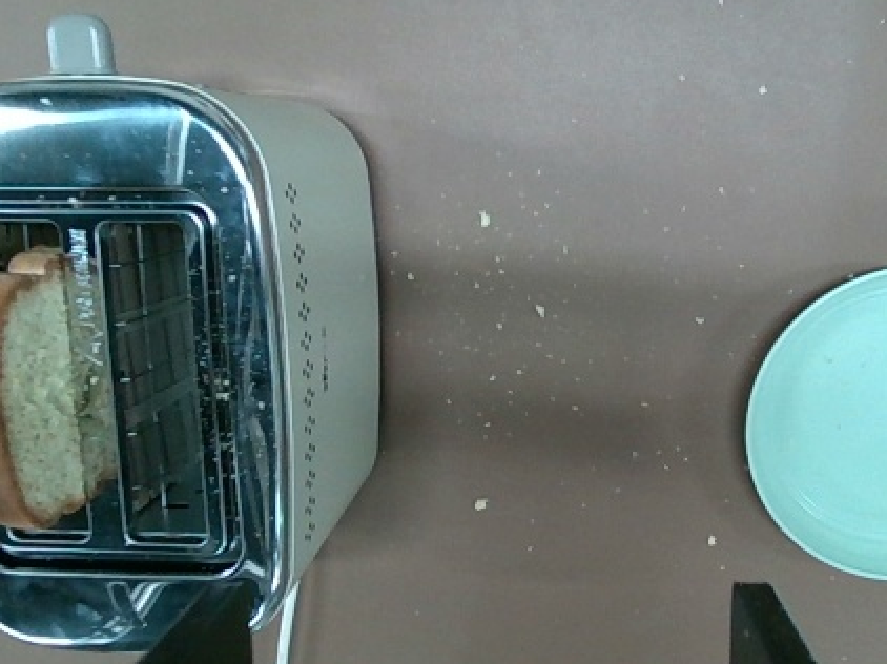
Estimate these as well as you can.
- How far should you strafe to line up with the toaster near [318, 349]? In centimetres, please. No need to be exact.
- left: 10 cm
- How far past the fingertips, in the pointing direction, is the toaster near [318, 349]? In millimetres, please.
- roughly 218 mm
